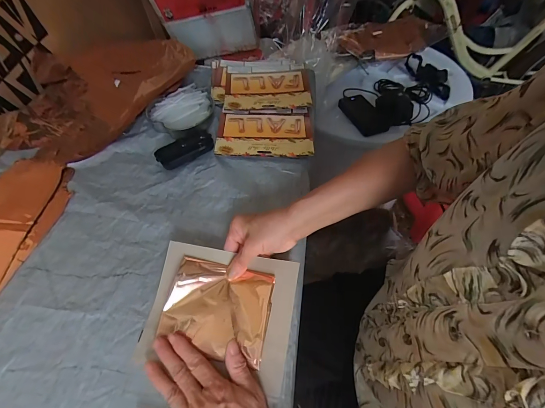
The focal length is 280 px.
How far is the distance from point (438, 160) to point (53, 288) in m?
0.563

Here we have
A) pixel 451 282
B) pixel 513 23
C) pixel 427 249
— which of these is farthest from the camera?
pixel 513 23

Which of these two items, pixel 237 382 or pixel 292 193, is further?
pixel 292 193

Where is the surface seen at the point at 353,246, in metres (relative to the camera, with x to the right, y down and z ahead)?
(0.283, 0.148, 0.976)

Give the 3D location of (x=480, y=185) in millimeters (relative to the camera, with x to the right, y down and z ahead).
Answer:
(198, -18, 266)

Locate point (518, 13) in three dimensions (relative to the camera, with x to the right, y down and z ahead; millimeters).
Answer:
(1545, -1198, 1764)

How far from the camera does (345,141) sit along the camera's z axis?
29.01 inches

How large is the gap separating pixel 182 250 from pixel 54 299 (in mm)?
193

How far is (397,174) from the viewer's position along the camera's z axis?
402 mm

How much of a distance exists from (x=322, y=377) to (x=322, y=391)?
0.091ft

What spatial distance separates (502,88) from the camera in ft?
4.897

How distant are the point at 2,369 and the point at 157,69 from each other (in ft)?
2.025

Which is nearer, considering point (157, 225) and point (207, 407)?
point (207, 407)

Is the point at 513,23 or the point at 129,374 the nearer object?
the point at 129,374

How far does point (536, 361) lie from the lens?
0.185 metres

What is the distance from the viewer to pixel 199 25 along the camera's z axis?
1128mm

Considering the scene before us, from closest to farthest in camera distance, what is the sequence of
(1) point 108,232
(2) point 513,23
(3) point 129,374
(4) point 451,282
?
1. (4) point 451,282
2. (3) point 129,374
3. (1) point 108,232
4. (2) point 513,23

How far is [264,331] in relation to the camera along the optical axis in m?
0.357

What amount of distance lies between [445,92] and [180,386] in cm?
94.6

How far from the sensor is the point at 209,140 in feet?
1.844

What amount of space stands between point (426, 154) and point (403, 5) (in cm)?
135.8

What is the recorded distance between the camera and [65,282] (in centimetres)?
41.6

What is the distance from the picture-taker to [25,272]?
16.68 inches
